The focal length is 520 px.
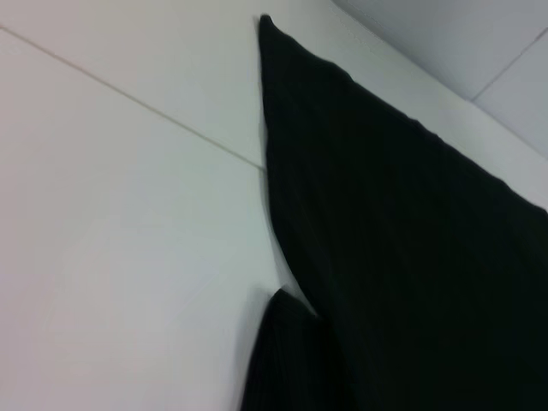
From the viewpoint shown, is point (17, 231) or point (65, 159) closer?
point (17, 231)

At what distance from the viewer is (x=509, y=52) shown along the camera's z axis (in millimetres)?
942

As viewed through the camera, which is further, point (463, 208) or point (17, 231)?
point (463, 208)

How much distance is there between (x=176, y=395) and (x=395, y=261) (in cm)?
23.5

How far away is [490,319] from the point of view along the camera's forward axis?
1.461 ft

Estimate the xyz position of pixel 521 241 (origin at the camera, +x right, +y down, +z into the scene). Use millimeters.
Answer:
(301, 38, 626)

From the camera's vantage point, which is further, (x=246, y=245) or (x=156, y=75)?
(x=156, y=75)

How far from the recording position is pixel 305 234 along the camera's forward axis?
0.35 meters

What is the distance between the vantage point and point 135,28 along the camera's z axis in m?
0.41

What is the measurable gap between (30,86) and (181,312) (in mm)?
157

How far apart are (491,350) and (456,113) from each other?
22.00 inches

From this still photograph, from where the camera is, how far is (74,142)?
289 mm

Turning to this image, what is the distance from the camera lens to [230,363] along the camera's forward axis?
0.25 meters

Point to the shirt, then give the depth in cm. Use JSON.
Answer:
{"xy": [412, 257], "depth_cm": 43.3}

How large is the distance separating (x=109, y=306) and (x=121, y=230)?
4.7cm

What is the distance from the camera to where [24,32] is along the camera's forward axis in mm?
325

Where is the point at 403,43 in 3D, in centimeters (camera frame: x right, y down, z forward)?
(23.7, -29.1, 92.2)

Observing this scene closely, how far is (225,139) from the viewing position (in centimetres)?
38.6
